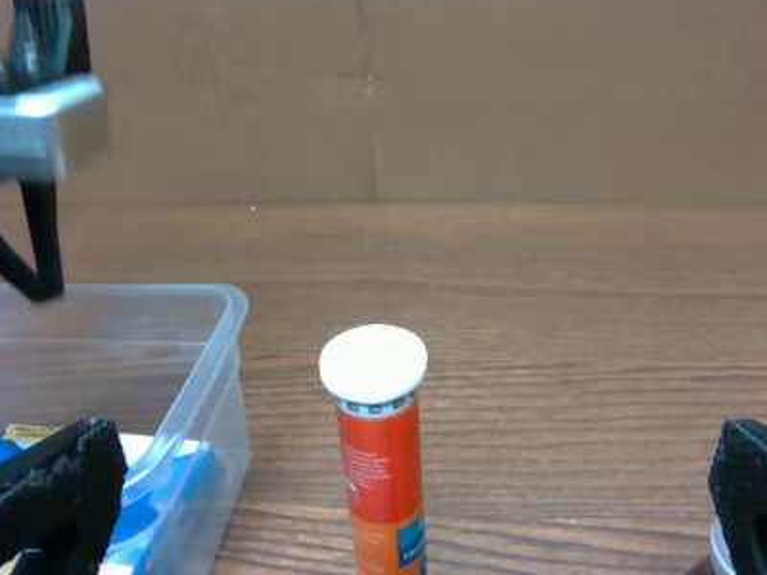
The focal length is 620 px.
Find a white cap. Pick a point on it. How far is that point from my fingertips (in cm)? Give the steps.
Where the fingertips would meet: at (407, 456), depth ≈ 9.5 cm
White cap: at (372, 357), depth ≈ 19.9 cm
Forward = object depth - fingertip depth = 19.9 - 9.5 = 10.4 cm
Right of the fingertips ≈ -1.1 cm
Down from the fingertips ≈ 0.7 cm
Total distance = √(forward² + right² + down²) = √(10.4² + (-1.1)² + 0.7²) = 10.5 cm
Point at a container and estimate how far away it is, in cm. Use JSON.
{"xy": [121, 353], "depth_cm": 33.9}
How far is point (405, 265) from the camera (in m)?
0.53
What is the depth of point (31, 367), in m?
0.35
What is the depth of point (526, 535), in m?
0.29
